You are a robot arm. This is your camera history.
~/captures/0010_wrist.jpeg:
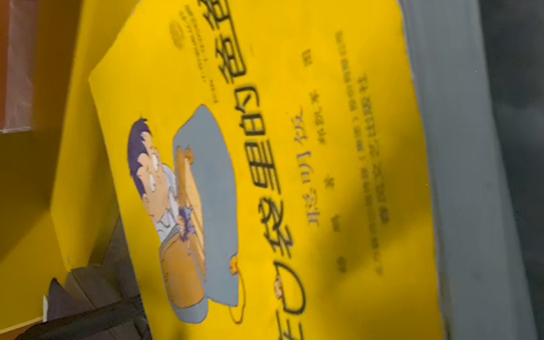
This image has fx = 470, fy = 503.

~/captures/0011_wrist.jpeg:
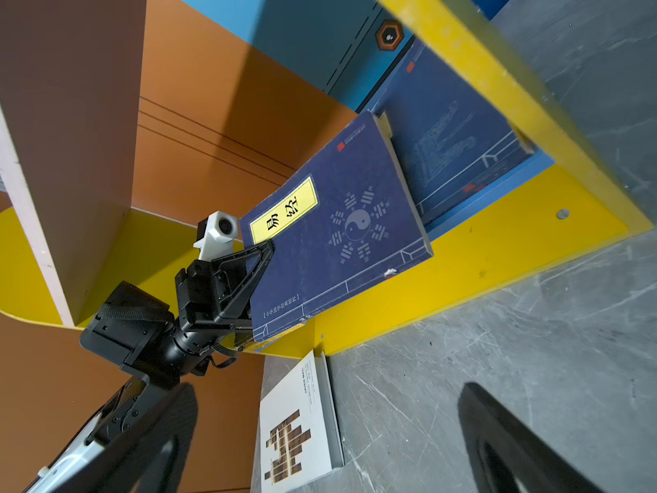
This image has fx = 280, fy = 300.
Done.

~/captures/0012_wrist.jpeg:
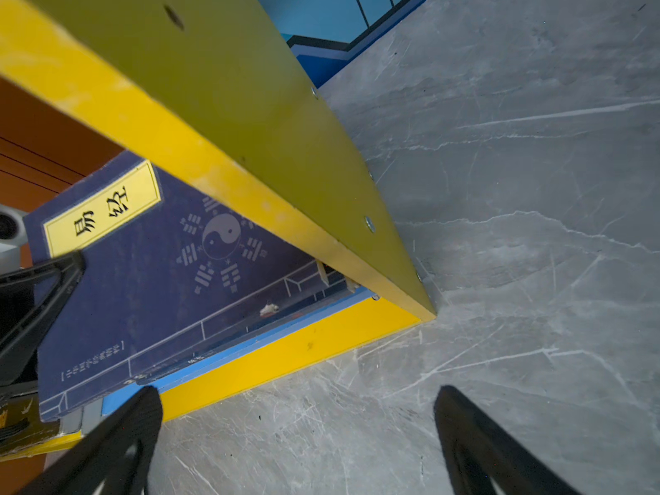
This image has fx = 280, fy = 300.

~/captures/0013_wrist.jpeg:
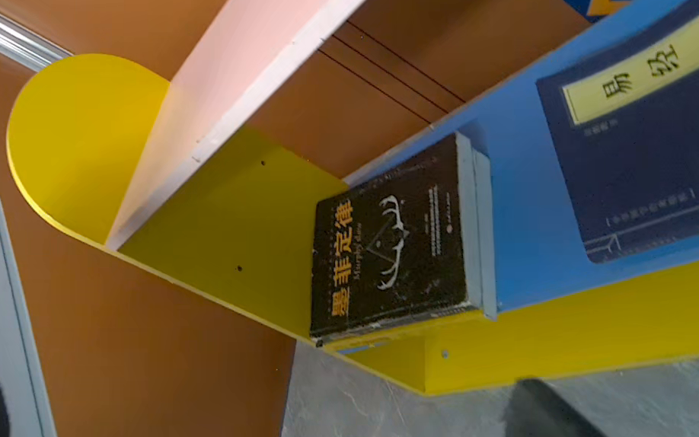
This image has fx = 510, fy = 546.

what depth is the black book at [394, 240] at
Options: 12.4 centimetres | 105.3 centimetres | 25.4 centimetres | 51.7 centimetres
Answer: 51.7 centimetres
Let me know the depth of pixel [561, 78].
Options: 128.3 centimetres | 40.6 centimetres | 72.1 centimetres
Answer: 40.6 centimetres
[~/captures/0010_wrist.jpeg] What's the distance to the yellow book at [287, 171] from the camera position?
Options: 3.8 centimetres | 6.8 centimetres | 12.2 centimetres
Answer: 12.2 centimetres
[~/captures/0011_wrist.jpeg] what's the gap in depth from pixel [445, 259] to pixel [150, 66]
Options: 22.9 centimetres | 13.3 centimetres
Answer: 13.3 centimetres
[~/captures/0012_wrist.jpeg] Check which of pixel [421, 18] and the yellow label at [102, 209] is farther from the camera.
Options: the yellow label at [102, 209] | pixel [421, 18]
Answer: pixel [421, 18]
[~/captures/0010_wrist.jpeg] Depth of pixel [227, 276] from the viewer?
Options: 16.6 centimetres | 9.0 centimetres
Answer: 16.6 centimetres
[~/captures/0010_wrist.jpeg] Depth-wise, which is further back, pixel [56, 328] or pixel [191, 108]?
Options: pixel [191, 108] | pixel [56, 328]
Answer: pixel [56, 328]
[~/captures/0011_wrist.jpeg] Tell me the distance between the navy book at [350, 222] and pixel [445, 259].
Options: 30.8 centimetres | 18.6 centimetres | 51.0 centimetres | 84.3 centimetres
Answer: 18.6 centimetres
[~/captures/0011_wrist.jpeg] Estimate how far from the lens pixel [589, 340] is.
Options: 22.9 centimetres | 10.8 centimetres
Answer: 22.9 centimetres
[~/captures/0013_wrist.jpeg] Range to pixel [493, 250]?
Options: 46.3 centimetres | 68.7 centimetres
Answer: 46.3 centimetres
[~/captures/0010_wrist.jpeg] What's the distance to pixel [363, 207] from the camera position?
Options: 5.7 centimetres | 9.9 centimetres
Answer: 9.9 centimetres
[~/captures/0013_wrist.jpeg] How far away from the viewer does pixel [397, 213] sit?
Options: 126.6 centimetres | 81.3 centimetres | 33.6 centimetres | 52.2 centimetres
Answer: 52.2 centimetres
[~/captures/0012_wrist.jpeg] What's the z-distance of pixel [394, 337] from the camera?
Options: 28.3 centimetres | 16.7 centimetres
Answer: 28.3 centimetres
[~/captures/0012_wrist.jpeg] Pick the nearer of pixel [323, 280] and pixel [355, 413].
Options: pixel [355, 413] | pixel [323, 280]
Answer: pixel [323, 280]
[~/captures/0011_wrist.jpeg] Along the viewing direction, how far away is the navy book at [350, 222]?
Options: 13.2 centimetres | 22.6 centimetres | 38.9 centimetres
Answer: 22.6 centimetres
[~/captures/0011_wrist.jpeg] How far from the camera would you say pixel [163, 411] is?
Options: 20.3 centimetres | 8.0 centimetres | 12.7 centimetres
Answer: 8.0 centimetres
